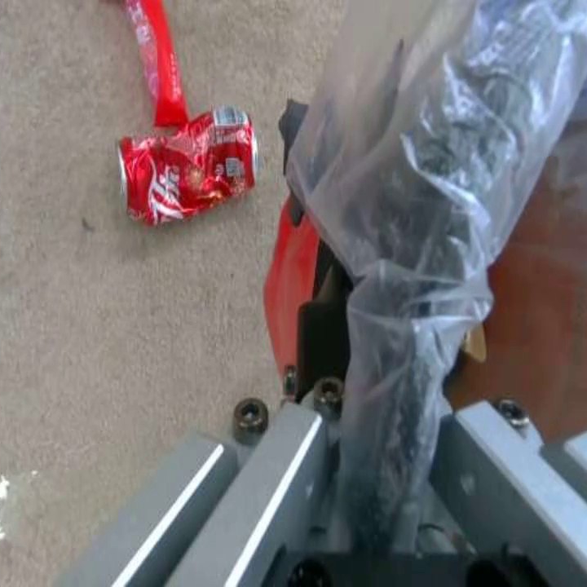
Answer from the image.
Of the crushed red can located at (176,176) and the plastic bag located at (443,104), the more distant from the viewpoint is the crushed red can.
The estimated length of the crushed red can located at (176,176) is 5 in.
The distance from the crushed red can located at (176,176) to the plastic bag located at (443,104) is 13 in.
